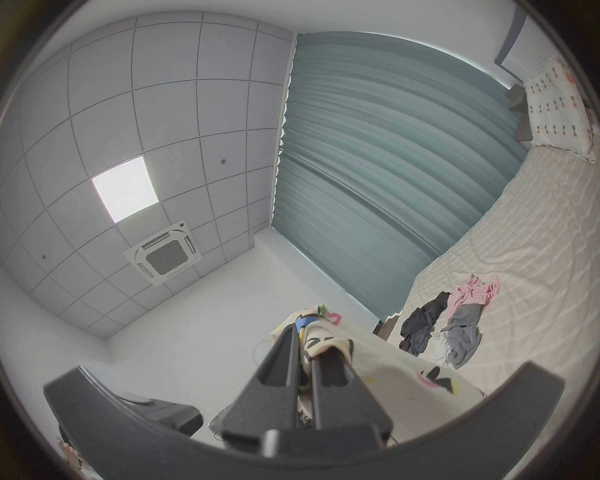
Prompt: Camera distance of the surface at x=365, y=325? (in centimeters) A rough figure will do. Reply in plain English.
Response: Along the camera's viewing axis, the surface at x=365, y=325 is 238 centimeters out.

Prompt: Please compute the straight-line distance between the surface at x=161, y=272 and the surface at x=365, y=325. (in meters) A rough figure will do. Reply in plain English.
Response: The distance from the surface at x=161, y=272 to the surface at x=365, y=325 is 3.34 meters.

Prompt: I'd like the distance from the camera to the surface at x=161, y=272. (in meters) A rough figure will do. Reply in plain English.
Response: The surface at x=161, y=272 has a depth from the camera of 1.96 meters.

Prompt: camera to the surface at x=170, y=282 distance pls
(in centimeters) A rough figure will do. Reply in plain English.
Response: The camera is separated from the surface at x=170, y=282 by 221 centimeters.

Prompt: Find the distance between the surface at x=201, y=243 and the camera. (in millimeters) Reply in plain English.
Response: Seen from the camera, the surface at x=201, y=243 lies at a depth of 2354 millimeters.

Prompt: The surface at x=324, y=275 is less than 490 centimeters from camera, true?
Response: Yes.

